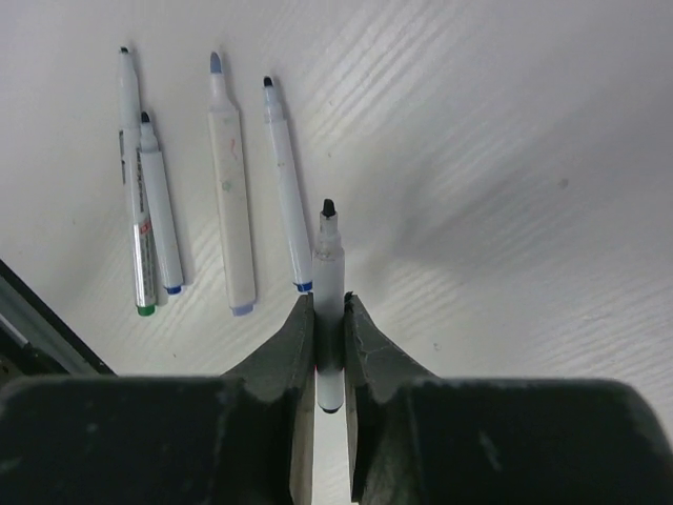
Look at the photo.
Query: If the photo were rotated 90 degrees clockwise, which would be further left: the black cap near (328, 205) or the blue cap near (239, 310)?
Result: the blue cap
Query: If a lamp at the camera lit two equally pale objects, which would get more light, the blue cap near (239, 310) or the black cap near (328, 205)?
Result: the black cap
